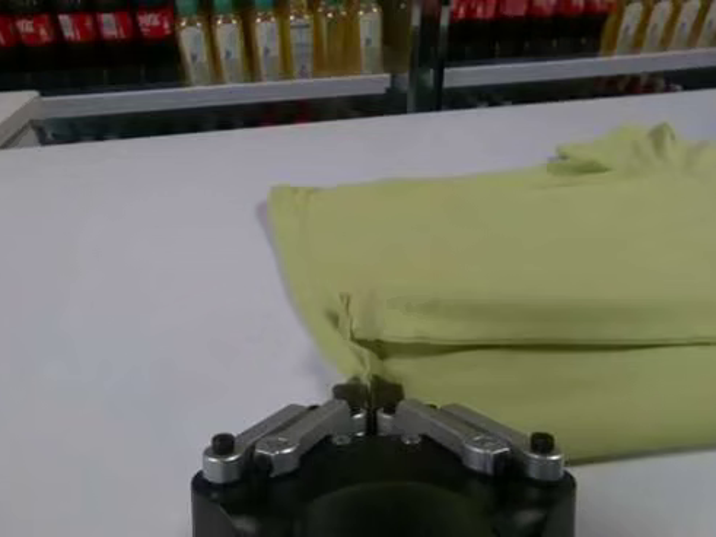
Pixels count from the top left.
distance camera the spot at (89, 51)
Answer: The spot at (89, 51) sits about 90.2 cm away.
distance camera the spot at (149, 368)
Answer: The spot at (149, 368) sits about 23.6 cm away.
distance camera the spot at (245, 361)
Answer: The spot at (245, 361) sits about 24.5 cm away.
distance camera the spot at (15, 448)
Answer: The spot at (15, 448) sits about 19.8 cm away.
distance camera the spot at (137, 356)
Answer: The spot at (137, 356) sits about 24.2 cm away.
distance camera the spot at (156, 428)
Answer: The spot at (156, 428) sits about 20.9 cm away.
